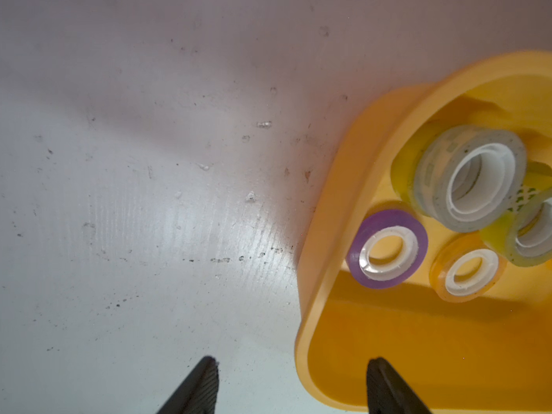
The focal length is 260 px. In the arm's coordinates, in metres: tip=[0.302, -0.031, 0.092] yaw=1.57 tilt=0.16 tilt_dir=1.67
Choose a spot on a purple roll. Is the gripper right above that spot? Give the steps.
Purple roll: at (392, 222)
Where the gripper would land: (268, 250)
Offset right in the picture ≈ 0.076 m
Offset up in the picture ≈ 0.017 m
Picture right, in the arm's axes = (cos(yaw), sin(yaw)) = (cos(1.57), sin(1.57)) = (0.001, 1.000)
Picture up, in the arm's axes = (-sin(yaw), cos(yaw)) = (-1.000, 0.001)
Move = offset right × picture right + offset up × picture up = 0.076 × (0.001, 1.000) + 0.017 × (-1.000, 0.001) = (-0.017, 0.076) m
New position = tip + move = (0.302, -0.031) + (-0.017, 0.076) = (0.285, 0.045) m
Distance to move = √((-0.017)² + 0.076²) = 0.078 m
Lined up (within 0.02 m)? 0.078 ≥ 0.02, so no
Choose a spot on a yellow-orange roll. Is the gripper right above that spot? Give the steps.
Yellow-orange roll: at (455, 287)
Where the gripper would land: (268, 250)
Offset right in the picture ≈ 0.138 m
Offset up in the picture ≈ -0.040 m
Picture right, in the arm's axes = (cos(yaw), sin(yaw)) = (cos(1.57), sin(1.57)) = (0.001, 1.000)
Picture up, in the arm's axes = (-sin(yaw), cos(yaw)) = (-1.000, 0.001)
Move = offset right × picture right + offset up × picture up = 0.138 × (0.001, 1.000) + (-0.040) × (-1.000, 0.001) = (0.040, 0.138) m
New position = tip + move = (0.302, -0.031) + (0.040, 0.138) = (0.342, 0.107) m
Distance to move = √(0.040² + 0.138²) = 0.144 m
Lined up (within 0.02 m)? 0.144 ≥ 0.02, so no
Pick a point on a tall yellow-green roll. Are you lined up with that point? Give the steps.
Tall yellow-green roll: at (533, 230)
Where the gripper would land: (268, 250)
Offset right in the picture ≈ 0.156 m
Offset up in the picture ≈ 0.015 m
Picture right, in the arm's axes = (cos(yaw), sin(yaw)) = (cos(1.57), sin(1.57)) = (0.001, 1.000)
Picture up, in the arm's axes = (-sin(yaw), cos(yaw)) = (-1.000, 0.001)
Move = offset right × picture right + offset up × picture up = 0.156 × (0.001, 1.000) + 0.015 × (-1.000, 0.001) = (-0.015, 0.156) m
New position = tip + move = (0.302, -0.031) + (-0.015, 0.156) = (0.287, 0.125) m
Distance to move = √((-0.015)² + 0.156²) = 0.157 m
Lined up (within 0.02 m)? 0.157 ≥ 0.02, so no
